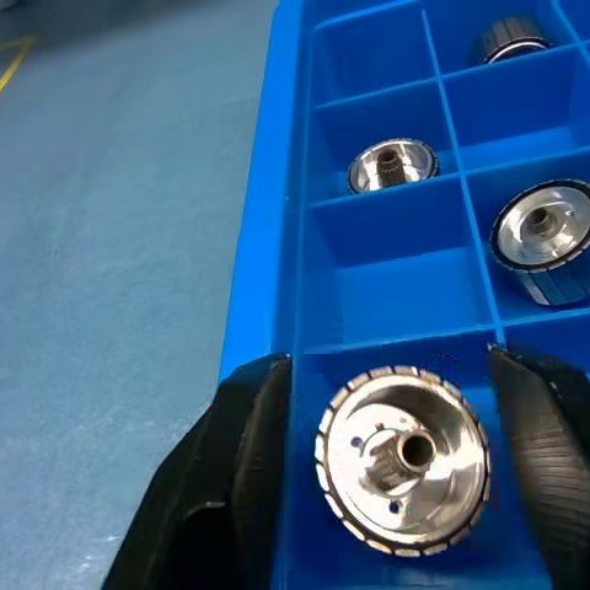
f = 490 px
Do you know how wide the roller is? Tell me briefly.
I'd estimate 38 mm.
